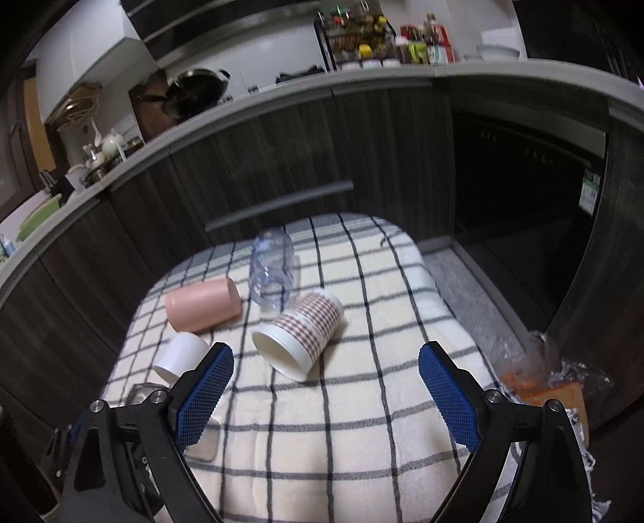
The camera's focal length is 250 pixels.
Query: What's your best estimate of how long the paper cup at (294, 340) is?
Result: around 10.7 cm
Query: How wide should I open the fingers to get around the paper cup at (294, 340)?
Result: around 5.7 cm
